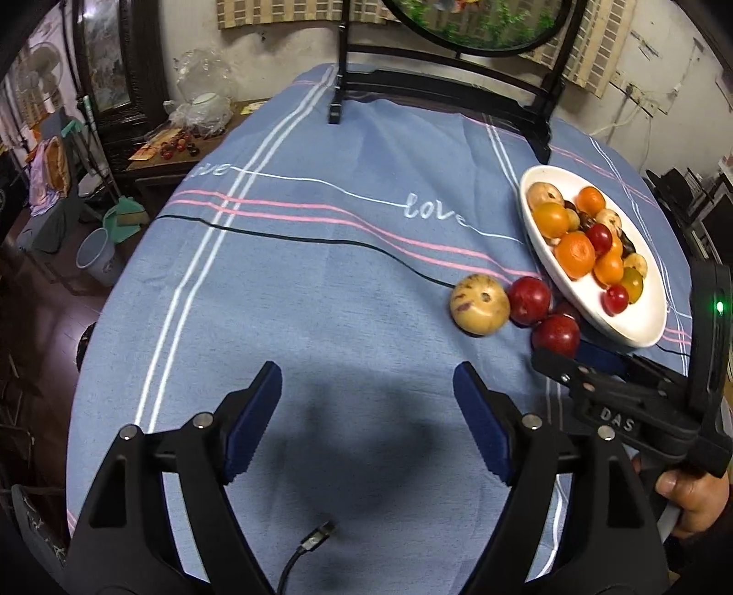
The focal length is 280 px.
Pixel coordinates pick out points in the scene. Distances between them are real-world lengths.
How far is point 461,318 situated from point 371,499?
0.444ft

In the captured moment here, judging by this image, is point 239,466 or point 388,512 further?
point 388,512

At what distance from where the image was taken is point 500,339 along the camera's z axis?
20.0 cm

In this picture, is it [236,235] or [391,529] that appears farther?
[236,235]

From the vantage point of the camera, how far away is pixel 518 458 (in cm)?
6.2

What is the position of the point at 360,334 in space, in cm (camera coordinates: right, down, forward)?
(-0.4, 3.0, 18.9)

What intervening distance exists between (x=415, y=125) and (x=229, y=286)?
321mm

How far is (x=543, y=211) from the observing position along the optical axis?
0.743 feet

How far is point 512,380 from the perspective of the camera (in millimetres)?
184

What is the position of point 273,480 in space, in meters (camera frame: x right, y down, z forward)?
(-0.057, 0.118, 0.138)

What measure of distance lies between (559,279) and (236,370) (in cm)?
26.1

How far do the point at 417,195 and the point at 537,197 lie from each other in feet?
0.434

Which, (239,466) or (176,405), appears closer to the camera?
(239,466)

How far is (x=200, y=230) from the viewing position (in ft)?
0.705

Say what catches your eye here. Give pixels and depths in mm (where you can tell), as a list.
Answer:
- yellow melon (479, 305): 184 mm
- black cable (288, 567)
- white oval plate (545, 256): 210 mm
- loose cable plug (321, 536)
- black chair (440, 87): 345 mm

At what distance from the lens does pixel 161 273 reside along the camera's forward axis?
0.190 metres

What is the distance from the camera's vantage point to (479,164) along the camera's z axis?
30.6 centimetres

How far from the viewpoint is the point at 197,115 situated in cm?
73.5
